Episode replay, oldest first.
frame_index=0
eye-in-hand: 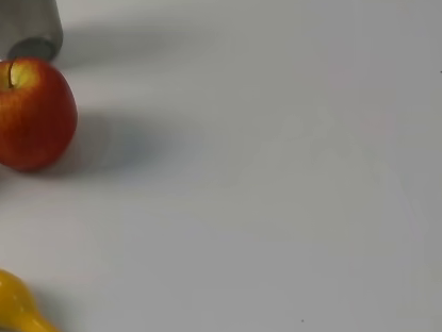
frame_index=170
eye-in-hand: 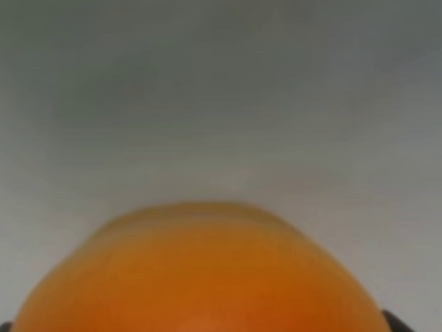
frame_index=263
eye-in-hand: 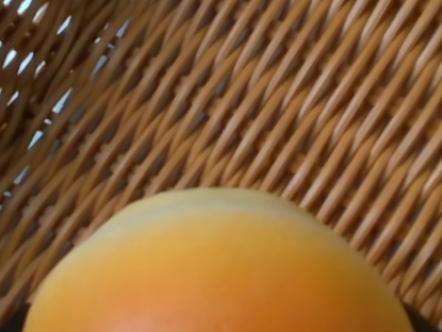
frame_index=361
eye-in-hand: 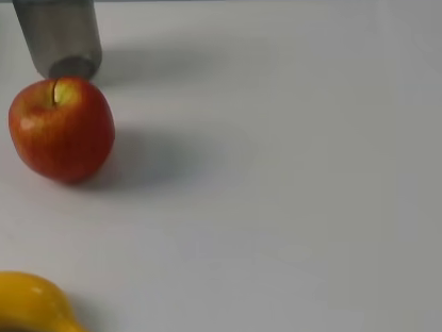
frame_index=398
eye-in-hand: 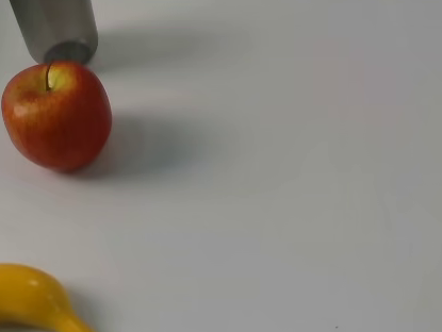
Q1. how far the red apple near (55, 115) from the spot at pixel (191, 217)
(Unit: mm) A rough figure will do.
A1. 119 millimeters

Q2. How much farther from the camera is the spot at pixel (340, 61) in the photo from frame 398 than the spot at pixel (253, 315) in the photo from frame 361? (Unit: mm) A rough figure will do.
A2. 144 millimeters

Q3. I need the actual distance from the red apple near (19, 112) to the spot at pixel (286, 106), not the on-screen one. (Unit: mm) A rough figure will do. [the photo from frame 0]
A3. 211 millimeters

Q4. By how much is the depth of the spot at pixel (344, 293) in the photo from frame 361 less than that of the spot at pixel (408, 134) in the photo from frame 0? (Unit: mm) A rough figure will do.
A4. 68 millimeters

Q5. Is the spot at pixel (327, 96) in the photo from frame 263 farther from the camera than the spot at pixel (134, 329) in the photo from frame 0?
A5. no

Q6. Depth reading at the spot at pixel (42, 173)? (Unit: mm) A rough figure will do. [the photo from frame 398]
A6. 490 millimeters

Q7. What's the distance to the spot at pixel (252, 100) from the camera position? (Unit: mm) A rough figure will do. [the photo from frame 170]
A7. 110 millimeters

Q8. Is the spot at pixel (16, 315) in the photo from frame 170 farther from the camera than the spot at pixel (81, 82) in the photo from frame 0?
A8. no

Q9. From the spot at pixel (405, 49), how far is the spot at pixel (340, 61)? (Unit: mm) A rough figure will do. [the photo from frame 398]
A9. 58 millimeters

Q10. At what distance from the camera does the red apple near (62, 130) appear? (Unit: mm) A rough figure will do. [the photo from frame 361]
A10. 456 millimeters

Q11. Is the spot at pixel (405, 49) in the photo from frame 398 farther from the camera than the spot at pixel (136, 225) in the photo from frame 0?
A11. yes

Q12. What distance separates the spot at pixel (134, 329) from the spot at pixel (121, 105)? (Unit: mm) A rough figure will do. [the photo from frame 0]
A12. 205 millimeters

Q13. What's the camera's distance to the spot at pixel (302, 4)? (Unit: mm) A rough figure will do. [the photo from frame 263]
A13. 171 millimeters

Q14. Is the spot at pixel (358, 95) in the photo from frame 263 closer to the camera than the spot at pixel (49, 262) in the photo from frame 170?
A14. no

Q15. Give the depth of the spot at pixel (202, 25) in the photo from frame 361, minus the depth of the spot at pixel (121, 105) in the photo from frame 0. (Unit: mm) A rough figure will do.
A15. 121 millimeters

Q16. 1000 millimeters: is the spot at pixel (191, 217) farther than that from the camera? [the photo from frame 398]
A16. no

